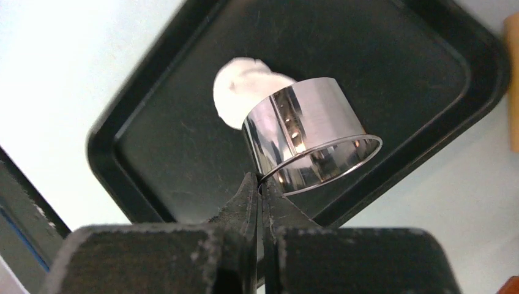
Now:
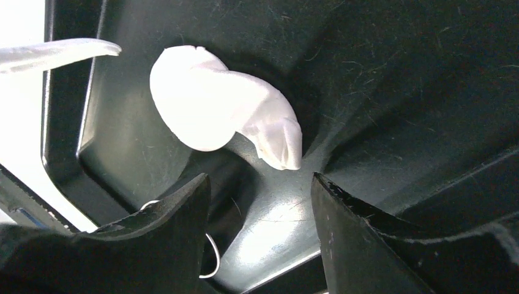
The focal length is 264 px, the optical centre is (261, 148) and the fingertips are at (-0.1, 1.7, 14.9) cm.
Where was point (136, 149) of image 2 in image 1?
[179, 131]
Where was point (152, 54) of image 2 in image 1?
[221, 63]
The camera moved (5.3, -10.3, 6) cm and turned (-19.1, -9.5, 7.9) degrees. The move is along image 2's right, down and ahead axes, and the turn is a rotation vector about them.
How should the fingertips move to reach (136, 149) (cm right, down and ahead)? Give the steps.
In image 1: (179, 131)
Lens distortion: small
Without the rotation = (179, 131) rotated by (19.1, 9.5, -7.9) degrees = (213, 49)
Parallax in y = 49 - 149 = -100 px
Pixels from centre = 49 - 148 = -99 px
Depth = (focal length * move down - pixels from centre * move ahead) / parallax = (264 * (-10.3) - (-99) * 6) / (-100) = (-2719.2 - (-594)) / (-100) = -2125.2 / (-100) = 21.3 cm
Right of the camera = (x - centre x) * depth / focal length = (136 - 261) * 21.3 / 264 = -10.1 cm
Down from the camera = (y - centre y) * depth / focal length = (149 - 148) * 21.3 / 264 = 0.1 cm
From the fingertips = (right, down, depth) - fingertips = (-10.1, 0.1, 21.3) - (-0.1, 1.7, 14.9) = (-10.0, -1.6, 6.4) cm
Between the fingers? no
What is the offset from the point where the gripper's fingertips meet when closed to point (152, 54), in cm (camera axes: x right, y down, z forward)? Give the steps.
In image 1: (221, 63)
Lens distortion: small
Without the rotation = (221, 63) rotated by (19.1, 9.5, -7.9) degrees = (242, -43)
Parallax in y = -43 - 54 = -97 px
Pixels from centre = -43 - 148 = -191 px
Depth = (focal length * move down - pixels from centre * move ahead) / parallax = (264 * (-10.3) - (-191) * 6) / (-97) = (-2719.2 - (-1146)) / (-97) = -1573.2 / (-97) = 16.2 cm
Right of the camera = (x - centre x) * depth / focal length = (152 - 261) * 16.2 / 264 = -6.7 cm
Down from the camera = (y - centre y) * depth / focal length = (54 - 148) * 16.2 / 264 = -5.8 cm
From the fingertips = (right, down, depth) - fingertips = (-6.7, -5.8, 16.2) - (-0.1, 1.7, 14.9) = (-6.6, -7.5, 1.3) cm
Between the fingers? no
